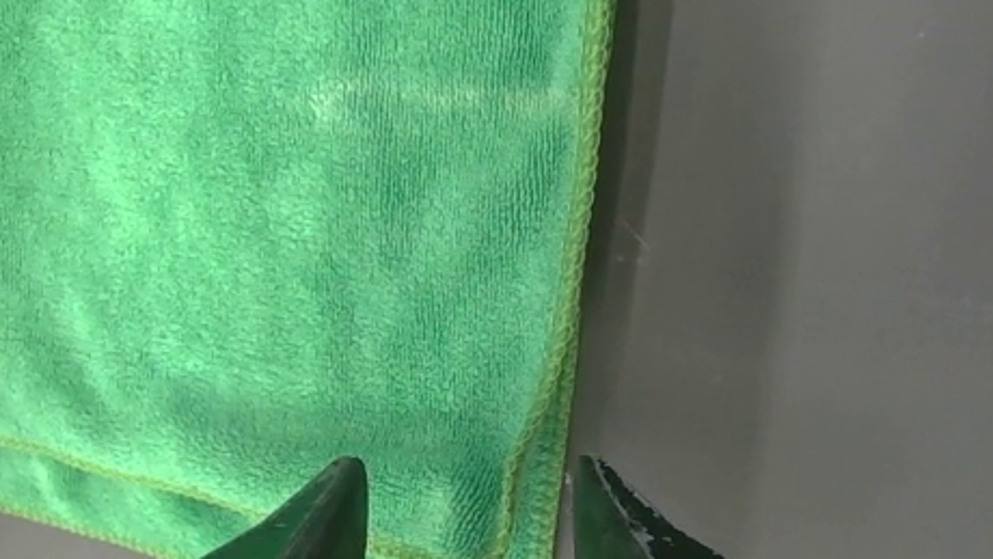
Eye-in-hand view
> From the jaws, how far left or right is the green towel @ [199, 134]?
left 6.3 cm
> Camera distance of the green towel?
19.5 cm
